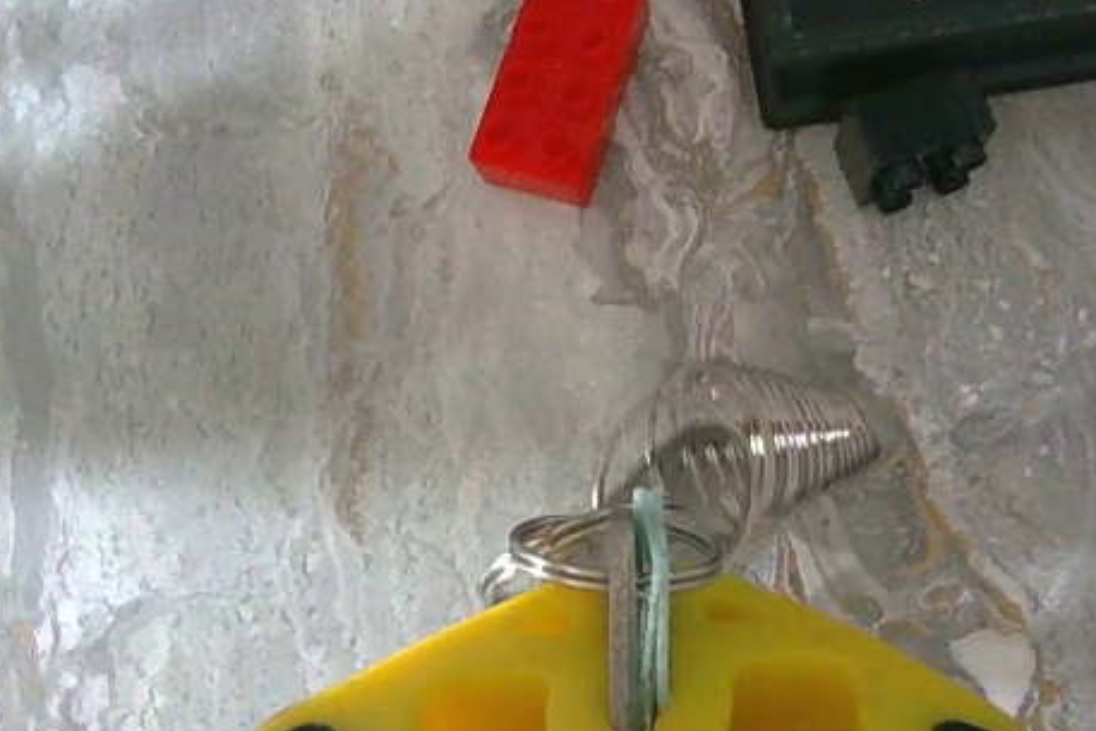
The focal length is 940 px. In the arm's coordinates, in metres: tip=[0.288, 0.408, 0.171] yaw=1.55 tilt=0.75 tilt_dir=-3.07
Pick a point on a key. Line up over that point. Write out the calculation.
Key: pixel (643, 576)
Spot straight below the gripper: (684, 584)
Offset right in the image ≈ 0.002 m
Offset up in the image ≈ 0.005 m
Image right, in the arm's axes = (cos(yaw), sin(yaw)) = (cos(1.55), sin(1.55)) = (0.021, 1.000)
Image up, in the arm's axes = (-sin(yaw), cos(yaw)) = (-1.000, 0.021)
Move = offset right * image right + offset up * image up = 0.002 * (0.021, 1.000) + 0.005 * (-1.000, 0.021) = (-0.005, 0.002) m
Target = tip + move = (0.288, 0.408) + (-0.005, 0.002) = (0.283, 0.410) m
Length of the move = sqrt((-0.005)^2 + 0.002^2) = 0.005 m
Lined up to begin with (within 0.02 m)? 0.005 < 0.02, so yes
